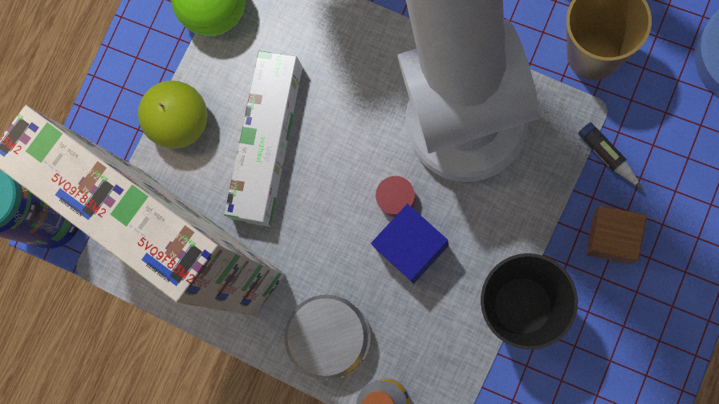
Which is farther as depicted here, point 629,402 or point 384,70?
point 384,70

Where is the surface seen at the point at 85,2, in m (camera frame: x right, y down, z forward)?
(-0.516, -0.375, 1.722)

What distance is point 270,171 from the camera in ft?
3.11

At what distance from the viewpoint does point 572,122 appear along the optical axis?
3.146 ft

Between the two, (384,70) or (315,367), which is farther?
(384,70)

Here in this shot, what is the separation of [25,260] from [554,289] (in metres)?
1.10

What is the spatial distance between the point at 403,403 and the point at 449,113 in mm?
276

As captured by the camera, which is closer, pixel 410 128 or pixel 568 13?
pixel 568 13

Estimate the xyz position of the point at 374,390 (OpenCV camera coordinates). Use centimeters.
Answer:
(1.4, 17.6, 85.2)

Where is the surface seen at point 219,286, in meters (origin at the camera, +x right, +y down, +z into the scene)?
(-0.119, 0.072, 0.777)

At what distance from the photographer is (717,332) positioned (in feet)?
2.99

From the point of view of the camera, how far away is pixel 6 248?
5.450 ft

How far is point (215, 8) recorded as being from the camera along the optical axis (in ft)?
3.13

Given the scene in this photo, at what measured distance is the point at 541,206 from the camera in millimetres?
949

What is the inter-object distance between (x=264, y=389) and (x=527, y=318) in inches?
29.51

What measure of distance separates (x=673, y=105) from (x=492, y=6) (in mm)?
362

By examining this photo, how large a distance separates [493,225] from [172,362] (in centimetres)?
83.2

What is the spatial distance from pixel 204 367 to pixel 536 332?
32.31 inches

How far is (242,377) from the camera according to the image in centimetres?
157.5

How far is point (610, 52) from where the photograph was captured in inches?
37.96

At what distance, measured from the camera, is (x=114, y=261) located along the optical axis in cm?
99.1
